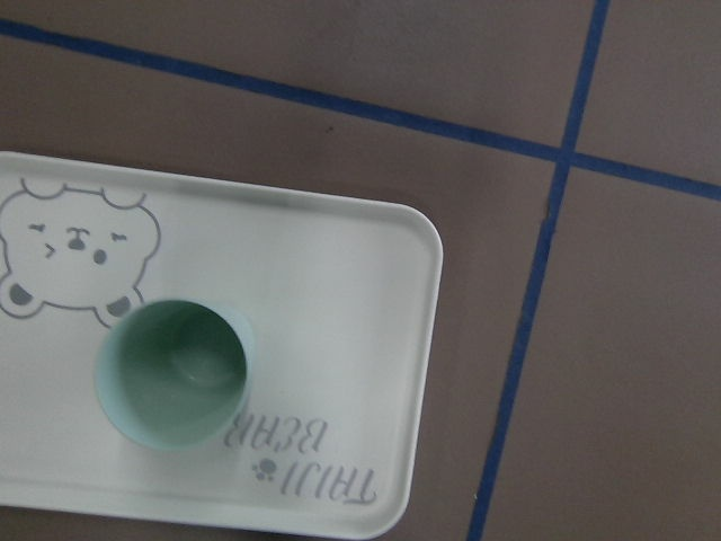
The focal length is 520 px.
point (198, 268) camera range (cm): 33.7
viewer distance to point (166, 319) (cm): 31.8
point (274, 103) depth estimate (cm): 33.7
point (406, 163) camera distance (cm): 34.3
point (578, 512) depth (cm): 35.9
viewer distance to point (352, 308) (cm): 34.3
